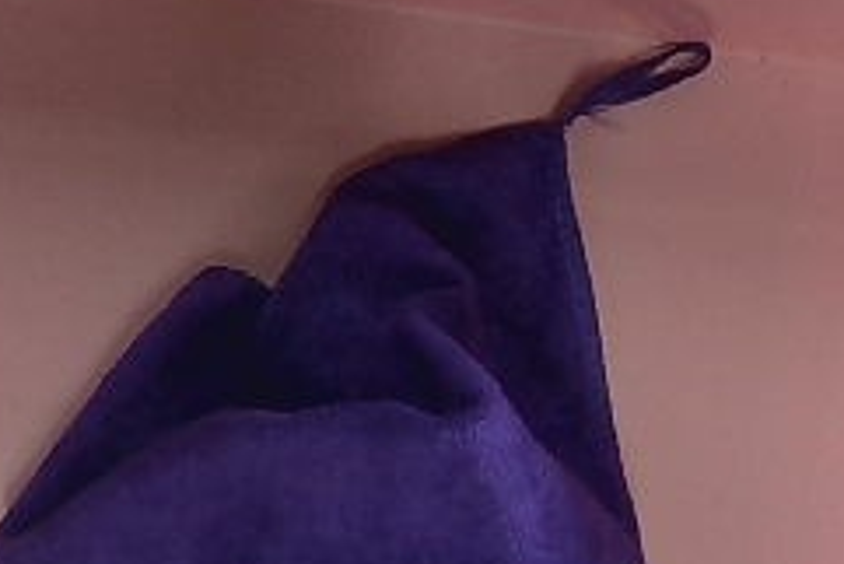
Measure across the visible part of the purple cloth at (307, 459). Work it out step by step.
Physical size ≈ 13.8 cm
Edges: (73, 430), (629, 499)
Size in pixels = sqrt((629 - 73)^2 + (499 - 430)^2) = 560 px
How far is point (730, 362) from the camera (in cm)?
43.5
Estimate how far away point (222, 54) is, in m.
0.420
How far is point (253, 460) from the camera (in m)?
0.348
